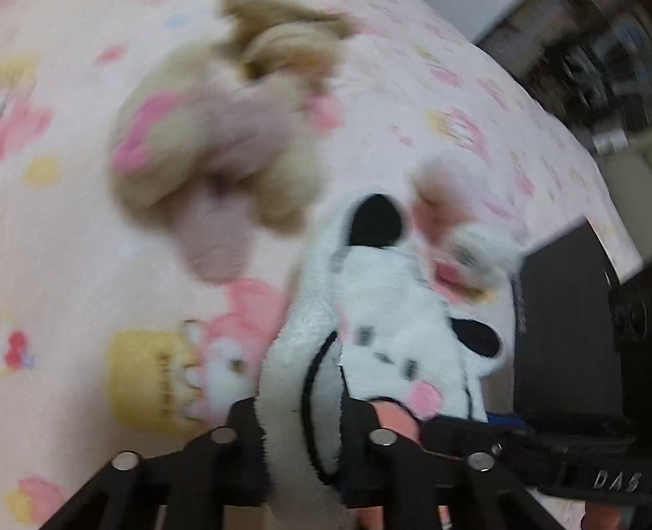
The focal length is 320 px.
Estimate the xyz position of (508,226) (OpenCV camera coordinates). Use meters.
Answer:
(0.141, -0.032, 0.221)

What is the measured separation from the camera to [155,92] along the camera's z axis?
0.105m

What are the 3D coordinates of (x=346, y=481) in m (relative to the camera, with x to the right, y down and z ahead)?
(0.006, 0.051, 0.065)

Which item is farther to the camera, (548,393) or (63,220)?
(548,393)

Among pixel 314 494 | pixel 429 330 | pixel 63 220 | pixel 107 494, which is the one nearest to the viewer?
pixel 107 494

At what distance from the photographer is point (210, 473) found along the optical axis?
59mm

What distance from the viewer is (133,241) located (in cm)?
12.0

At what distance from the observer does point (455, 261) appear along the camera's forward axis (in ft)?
0.678

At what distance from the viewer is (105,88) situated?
5.28 inches

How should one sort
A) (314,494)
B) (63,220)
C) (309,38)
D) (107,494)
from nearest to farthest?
1. (107,494)
2. (314,494)
3. (63,220)
4. (309,38)

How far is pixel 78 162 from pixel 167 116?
59 millimetres

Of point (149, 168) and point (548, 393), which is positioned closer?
point (149, 168)

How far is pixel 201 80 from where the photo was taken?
0.377ft

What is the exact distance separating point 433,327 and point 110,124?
20.0 cm

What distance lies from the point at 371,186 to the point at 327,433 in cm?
17.3

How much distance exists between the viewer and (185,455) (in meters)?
0.064

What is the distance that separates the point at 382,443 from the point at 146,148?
124 millimetres

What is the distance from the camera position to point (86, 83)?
12.8cm

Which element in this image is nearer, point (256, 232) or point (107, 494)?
point (107, 494)

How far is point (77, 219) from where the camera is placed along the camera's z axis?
0.107m

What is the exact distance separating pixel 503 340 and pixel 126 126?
0.942 feet

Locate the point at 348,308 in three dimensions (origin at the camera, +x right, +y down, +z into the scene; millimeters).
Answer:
(10, 19, 144)

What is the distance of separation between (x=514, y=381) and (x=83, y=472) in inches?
11.85
